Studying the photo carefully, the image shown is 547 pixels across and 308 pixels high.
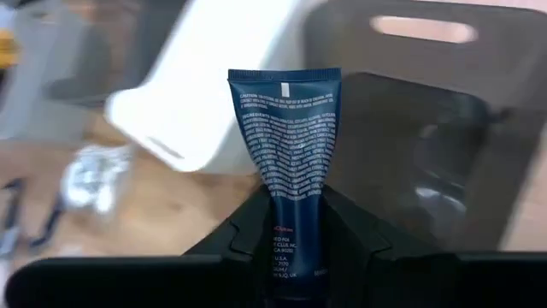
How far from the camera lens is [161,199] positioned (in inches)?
12.32

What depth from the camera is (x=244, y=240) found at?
6.4cm

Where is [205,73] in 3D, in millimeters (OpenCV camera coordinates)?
(-63, -75, 263)

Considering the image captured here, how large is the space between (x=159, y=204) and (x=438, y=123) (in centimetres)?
28.4

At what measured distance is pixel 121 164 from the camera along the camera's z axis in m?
0.337

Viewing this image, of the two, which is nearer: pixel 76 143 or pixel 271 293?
pixel 271 293

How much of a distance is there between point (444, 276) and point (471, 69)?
0.224m

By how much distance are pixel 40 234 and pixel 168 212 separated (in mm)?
236

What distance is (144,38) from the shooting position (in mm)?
389

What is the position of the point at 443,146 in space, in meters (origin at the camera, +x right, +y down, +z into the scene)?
(0.126, -0.005, 0.204)

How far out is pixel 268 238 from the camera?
0.081 m

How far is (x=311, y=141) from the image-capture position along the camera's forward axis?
0.091 meters

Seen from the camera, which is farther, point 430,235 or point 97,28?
point 97,28

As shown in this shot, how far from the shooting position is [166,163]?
322mm

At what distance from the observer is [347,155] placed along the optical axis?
0.766 ft

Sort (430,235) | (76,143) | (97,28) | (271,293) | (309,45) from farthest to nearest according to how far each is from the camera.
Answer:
(76,143)
(97,28)
(309,45)
(430,235)
(271,293)

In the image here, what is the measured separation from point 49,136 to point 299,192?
405 mm

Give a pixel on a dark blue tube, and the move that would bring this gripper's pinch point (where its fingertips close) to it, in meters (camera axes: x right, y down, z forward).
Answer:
[289,140], offset (-0.005, -0.022, -0.019)
